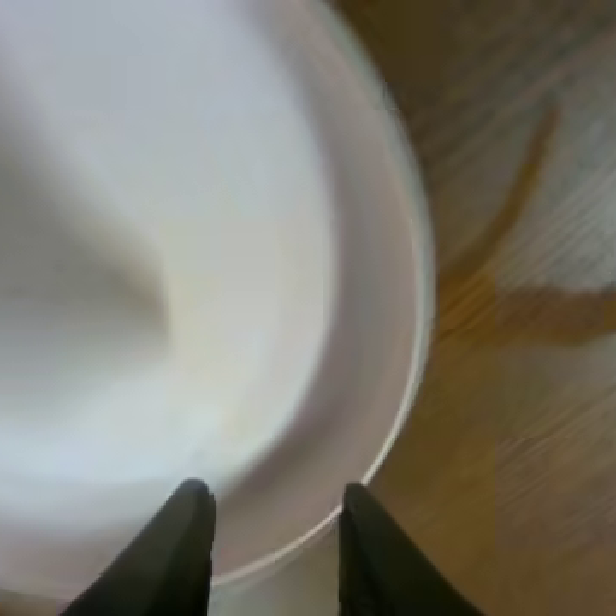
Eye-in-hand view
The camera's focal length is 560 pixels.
the top white plate seen at (19, 257) fingertip range:
10.4 cm
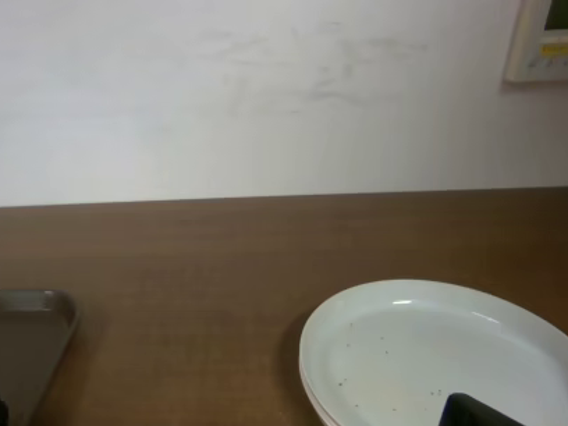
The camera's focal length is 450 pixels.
the pale top plate seen at (461, 376) fingertip range:
28.1 cm
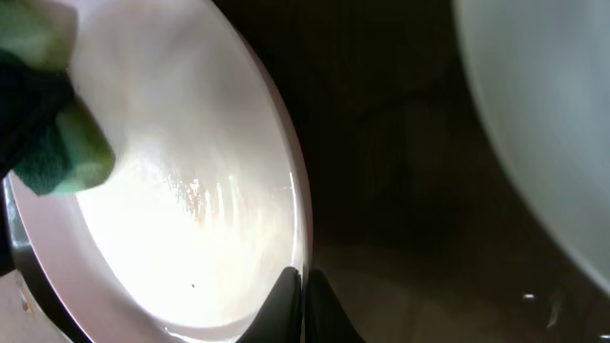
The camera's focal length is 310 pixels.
the plate seen at (191, 191) fingertip range:
6.3 cm
